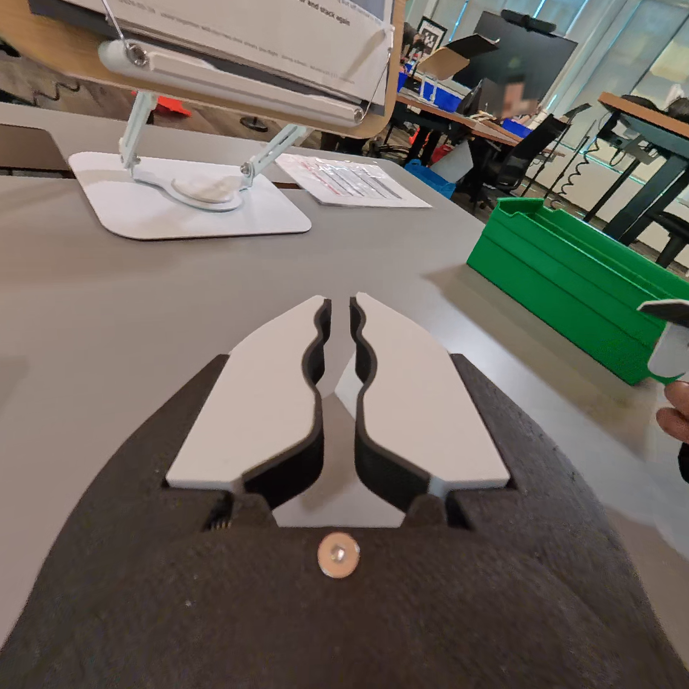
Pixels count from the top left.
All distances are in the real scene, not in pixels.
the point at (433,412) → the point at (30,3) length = 28.2 cm
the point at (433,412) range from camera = 7.9 cm
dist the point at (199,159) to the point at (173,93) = 24.5 cm
